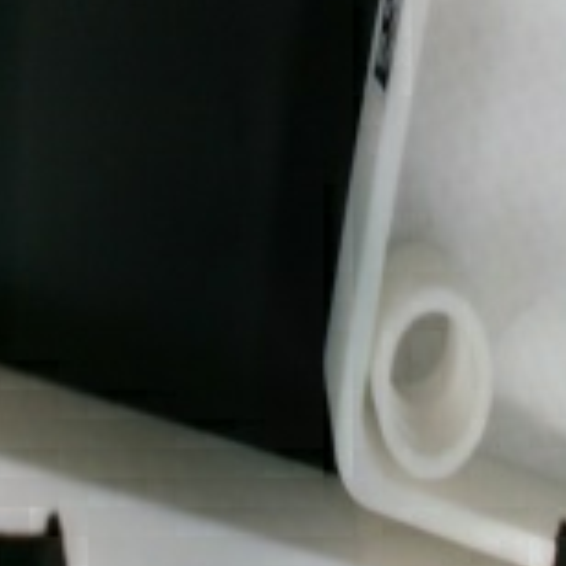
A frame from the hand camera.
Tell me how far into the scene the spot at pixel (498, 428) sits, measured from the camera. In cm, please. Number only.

19.7

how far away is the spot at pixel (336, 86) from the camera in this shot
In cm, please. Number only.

17.8

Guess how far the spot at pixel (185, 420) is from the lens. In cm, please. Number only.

19.8

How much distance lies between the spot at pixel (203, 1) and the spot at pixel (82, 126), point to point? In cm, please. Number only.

4.4

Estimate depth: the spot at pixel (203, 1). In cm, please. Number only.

17.3

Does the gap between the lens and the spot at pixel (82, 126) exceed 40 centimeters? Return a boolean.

false

